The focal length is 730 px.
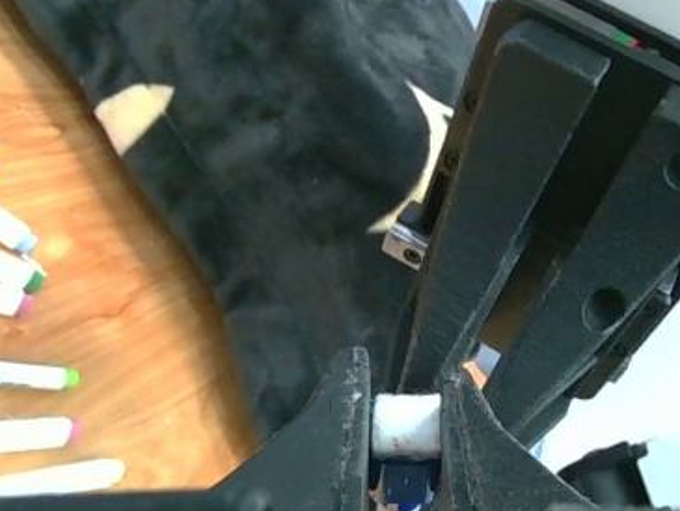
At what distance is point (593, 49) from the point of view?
13.8 cm

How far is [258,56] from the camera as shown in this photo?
0.411 metres

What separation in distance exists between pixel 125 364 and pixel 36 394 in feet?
0.183

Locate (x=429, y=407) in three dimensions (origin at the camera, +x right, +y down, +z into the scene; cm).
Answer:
(1.5, 2.6, 12.4)

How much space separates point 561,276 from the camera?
146mm

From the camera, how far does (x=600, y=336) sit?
146 millimetres

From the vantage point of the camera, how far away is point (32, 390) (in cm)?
33.3

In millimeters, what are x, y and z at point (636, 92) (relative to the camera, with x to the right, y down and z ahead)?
(58, -32, 138)

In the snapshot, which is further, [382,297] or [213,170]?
[213,170]

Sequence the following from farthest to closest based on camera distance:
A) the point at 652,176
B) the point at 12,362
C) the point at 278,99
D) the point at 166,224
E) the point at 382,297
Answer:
the point at 166,224 > the point at 278,99 > the point at 382,297 > the point at 12,362 > the point at 652,176

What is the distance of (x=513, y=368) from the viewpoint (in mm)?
152

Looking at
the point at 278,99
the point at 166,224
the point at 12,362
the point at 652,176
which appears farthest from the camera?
the point at 166,224

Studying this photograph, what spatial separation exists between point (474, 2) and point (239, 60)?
0.354m

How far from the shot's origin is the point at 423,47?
17.83 inches

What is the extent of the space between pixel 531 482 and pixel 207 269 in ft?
1.205

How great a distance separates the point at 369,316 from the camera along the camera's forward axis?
37.9cm

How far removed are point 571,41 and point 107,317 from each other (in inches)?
12.27

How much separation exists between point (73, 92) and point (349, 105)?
7.57 inches

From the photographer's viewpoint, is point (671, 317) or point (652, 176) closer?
point (652, 176)

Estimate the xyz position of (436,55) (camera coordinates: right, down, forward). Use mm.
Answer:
(61, -125, 458)

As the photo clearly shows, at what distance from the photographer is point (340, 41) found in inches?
16.07

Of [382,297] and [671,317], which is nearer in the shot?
[382,297]

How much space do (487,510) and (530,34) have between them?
0.097m
